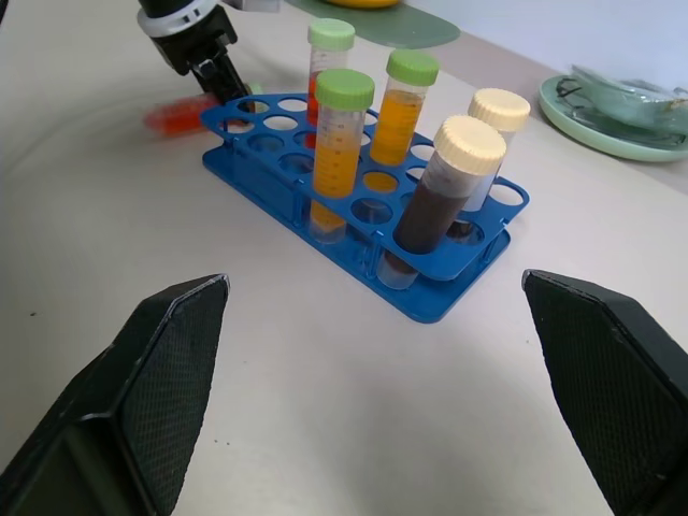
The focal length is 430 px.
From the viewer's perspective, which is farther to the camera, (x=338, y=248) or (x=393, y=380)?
(x=338, y=248)

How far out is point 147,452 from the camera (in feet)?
0.204

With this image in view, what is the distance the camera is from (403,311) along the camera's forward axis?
27.5cm

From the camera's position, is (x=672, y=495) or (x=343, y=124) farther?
(x=343, y=124)

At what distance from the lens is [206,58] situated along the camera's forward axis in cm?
34.1

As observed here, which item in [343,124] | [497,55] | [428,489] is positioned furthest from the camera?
[497,55]

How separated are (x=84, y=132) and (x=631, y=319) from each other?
42.8cm

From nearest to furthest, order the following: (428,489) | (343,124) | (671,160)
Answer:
(428,489) < (343,124) < (671,160)

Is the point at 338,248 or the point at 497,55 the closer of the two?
the point at 338,248

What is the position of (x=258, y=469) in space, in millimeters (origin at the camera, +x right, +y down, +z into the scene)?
(-37, 100, 197)

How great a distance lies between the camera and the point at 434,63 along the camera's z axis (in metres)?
0.281

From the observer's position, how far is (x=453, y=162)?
0.209 metres

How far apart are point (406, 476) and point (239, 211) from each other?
0.220m

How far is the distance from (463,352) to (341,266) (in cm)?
9.9

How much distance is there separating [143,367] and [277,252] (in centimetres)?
24.4

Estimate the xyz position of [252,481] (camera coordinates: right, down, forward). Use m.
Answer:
(-0.040, 0.103, 0.193)

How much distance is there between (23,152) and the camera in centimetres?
34.5

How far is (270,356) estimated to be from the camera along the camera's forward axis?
242 mm

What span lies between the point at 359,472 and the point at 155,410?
162 millimetres

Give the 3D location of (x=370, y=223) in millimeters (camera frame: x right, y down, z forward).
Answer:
(21, -22, 280)

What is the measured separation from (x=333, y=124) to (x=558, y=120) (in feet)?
1.165

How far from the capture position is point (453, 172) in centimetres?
21.2

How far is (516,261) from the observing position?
1.049 ft
